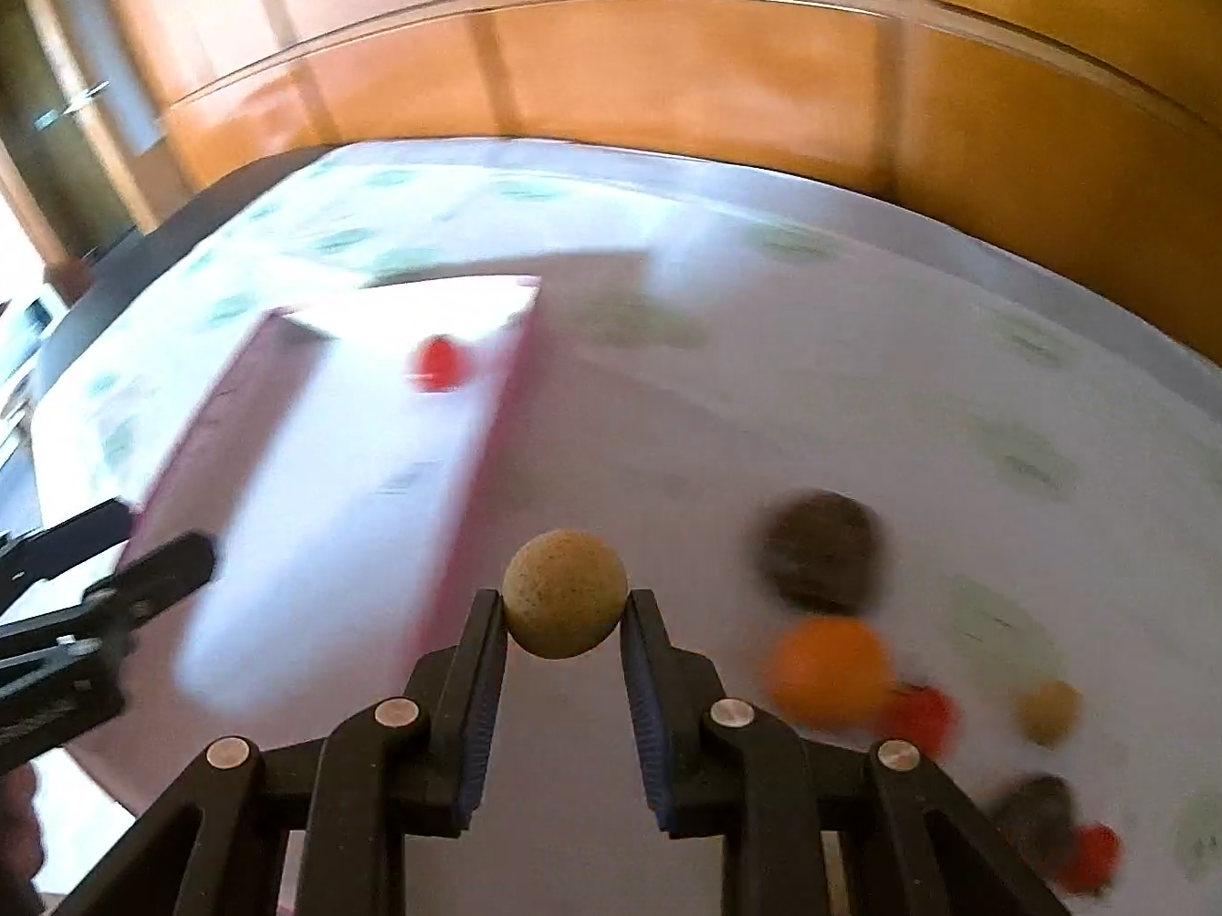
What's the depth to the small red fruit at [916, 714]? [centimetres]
13.9
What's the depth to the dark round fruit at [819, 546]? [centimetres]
17.8
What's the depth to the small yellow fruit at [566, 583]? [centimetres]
10.6
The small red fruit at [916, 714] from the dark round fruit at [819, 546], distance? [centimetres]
6.9
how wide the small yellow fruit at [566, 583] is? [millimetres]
25
